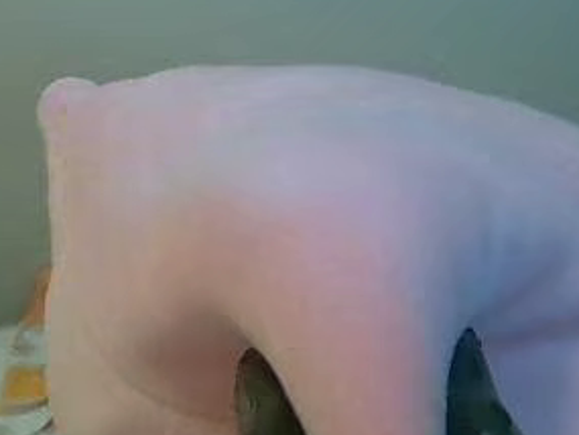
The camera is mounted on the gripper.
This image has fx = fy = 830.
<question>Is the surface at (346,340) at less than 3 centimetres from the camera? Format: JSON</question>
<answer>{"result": false}</answer>
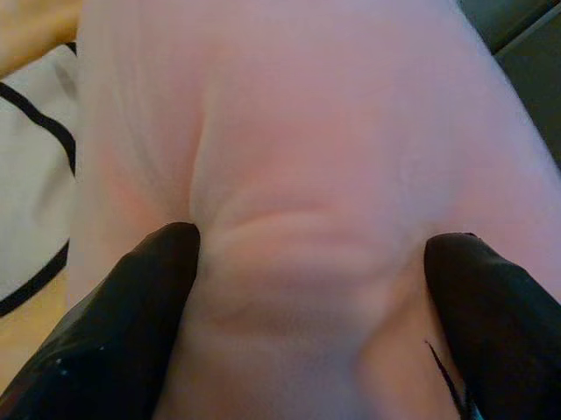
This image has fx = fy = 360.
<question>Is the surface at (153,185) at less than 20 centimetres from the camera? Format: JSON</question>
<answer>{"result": true}</answer>
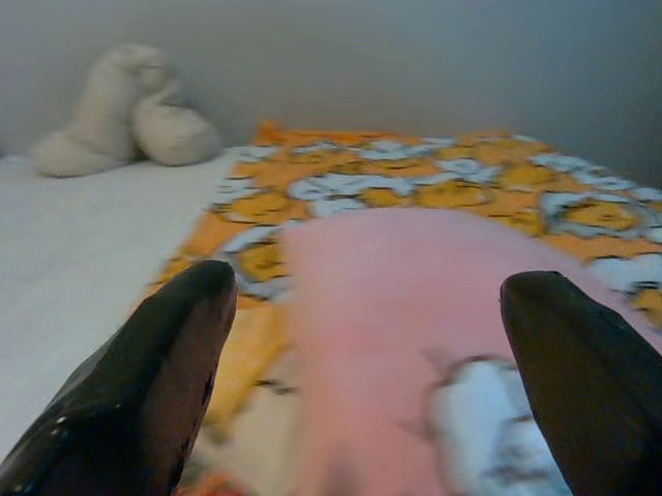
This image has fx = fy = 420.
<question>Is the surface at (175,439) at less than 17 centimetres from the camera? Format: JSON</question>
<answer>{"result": true}</answer>
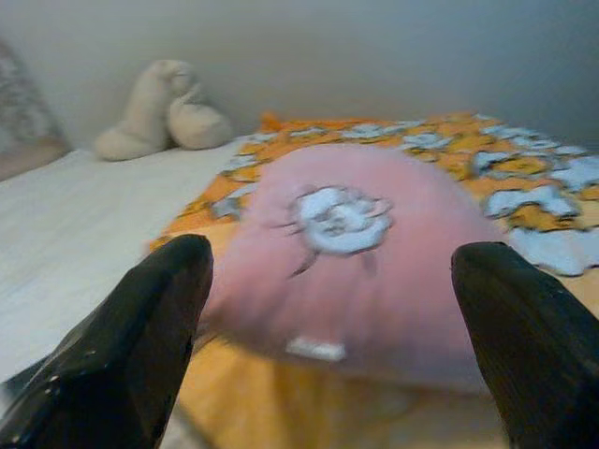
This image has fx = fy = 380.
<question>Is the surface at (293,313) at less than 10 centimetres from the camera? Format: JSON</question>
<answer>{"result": false}</answer>
